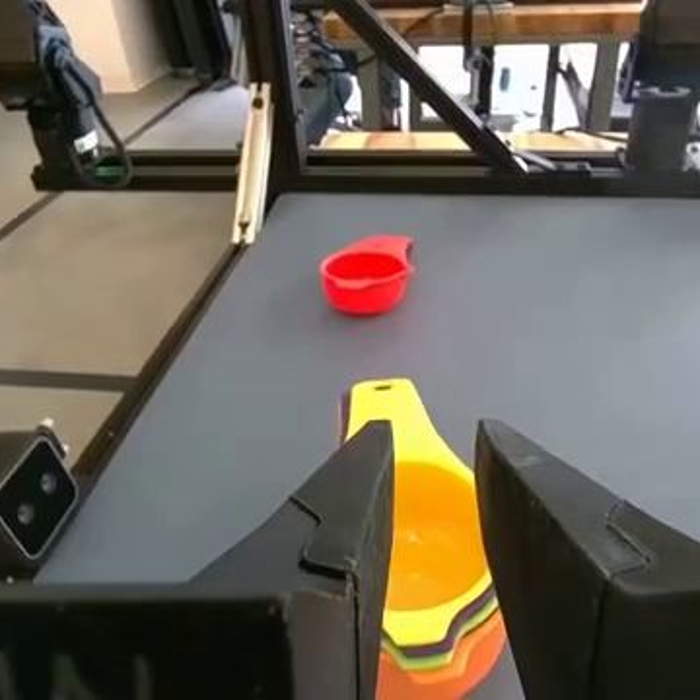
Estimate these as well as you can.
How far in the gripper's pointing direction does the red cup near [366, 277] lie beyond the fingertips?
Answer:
0.363 m
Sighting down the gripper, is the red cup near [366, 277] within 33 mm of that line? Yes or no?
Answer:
no
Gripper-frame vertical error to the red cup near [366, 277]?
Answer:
down by 0.060 m
